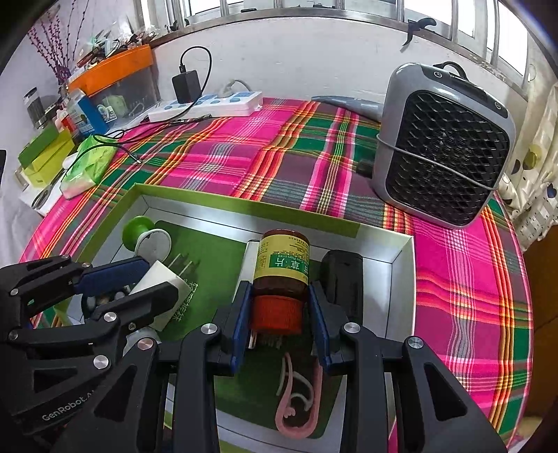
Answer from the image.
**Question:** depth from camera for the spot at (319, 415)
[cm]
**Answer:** 8.8

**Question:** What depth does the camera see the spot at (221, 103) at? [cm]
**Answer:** 31.2

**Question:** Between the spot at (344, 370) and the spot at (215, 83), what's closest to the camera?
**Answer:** spot at (344, 370)

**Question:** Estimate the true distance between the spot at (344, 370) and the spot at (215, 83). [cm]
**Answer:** 63.7

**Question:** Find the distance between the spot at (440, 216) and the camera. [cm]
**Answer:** 14.4

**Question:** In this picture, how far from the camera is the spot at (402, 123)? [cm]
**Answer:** 11.7

